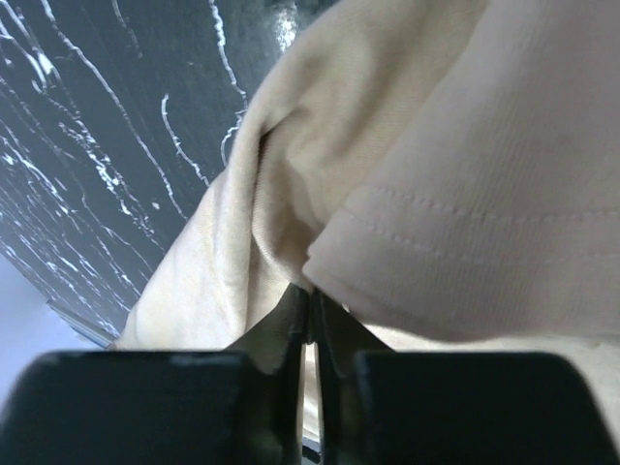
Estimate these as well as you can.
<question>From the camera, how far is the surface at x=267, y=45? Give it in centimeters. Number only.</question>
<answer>9.7</answer>
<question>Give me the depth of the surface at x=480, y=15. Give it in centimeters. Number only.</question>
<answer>6.8</answer>
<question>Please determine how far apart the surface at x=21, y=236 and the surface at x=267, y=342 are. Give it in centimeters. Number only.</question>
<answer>47.7</answer>
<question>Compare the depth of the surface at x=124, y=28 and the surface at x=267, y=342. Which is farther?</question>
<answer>surface at x=124, y=28</answer>
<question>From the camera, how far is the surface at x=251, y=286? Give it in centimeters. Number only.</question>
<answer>15.6</answer>
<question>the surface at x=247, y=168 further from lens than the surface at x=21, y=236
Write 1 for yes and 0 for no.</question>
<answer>0</answer>
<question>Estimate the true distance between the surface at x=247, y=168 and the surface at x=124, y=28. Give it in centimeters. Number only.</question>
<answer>6.4</answer>
